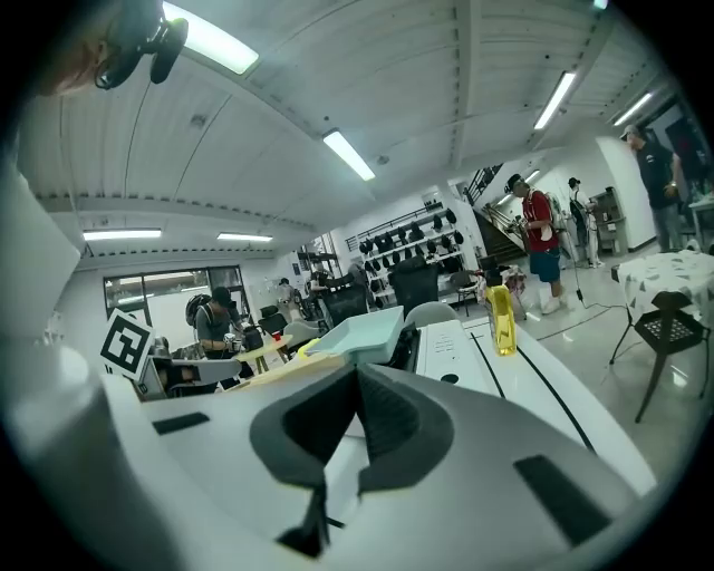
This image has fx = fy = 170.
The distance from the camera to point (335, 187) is 2.830 m.
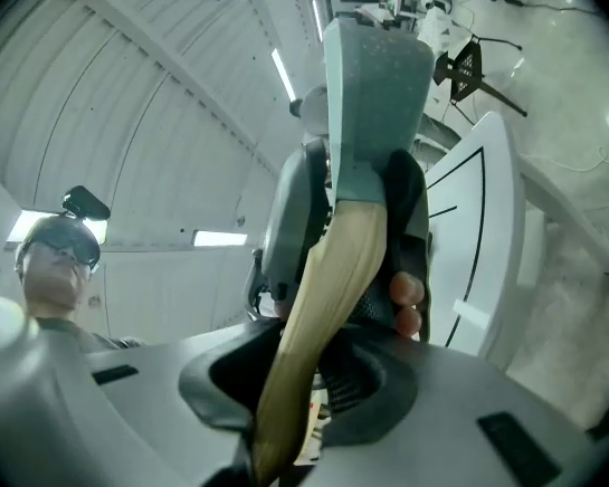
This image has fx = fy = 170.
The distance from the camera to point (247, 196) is 3.067 m.
